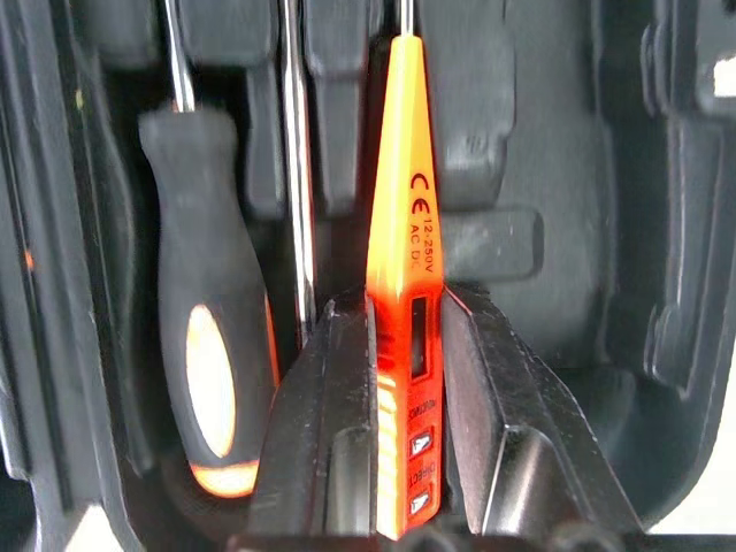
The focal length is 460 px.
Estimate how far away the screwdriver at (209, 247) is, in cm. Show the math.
Actual size ~ 1.7 cm
Endpoints: (158, 254), (249, 242)
Size in pixels = sqrt((249 - 158)**2 + (254 - 242)**2) = 92 px
Depth = focal length * actual size / size in pixels = 460 * 1.7 / 92 = 8.5 cm
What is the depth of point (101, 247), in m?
0.083
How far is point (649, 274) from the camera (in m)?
0.107
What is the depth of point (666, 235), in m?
0.102
